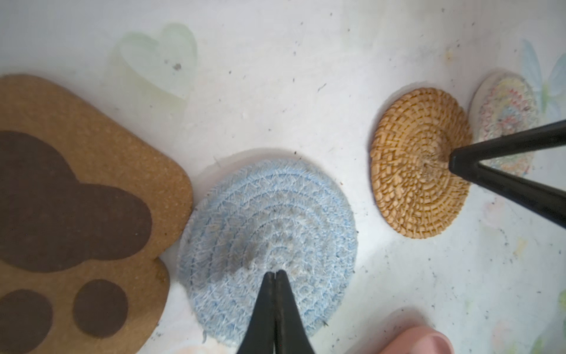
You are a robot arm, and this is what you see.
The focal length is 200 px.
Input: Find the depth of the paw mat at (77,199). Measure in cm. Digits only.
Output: 8.3
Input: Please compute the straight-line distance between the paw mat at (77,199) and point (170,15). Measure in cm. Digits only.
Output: 8.9
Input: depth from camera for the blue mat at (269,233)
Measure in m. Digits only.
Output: 0.111
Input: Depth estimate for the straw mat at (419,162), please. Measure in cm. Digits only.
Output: 14.9
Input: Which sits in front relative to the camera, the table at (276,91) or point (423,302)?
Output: table at (276,91)
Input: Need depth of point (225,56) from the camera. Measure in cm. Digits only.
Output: 10.6
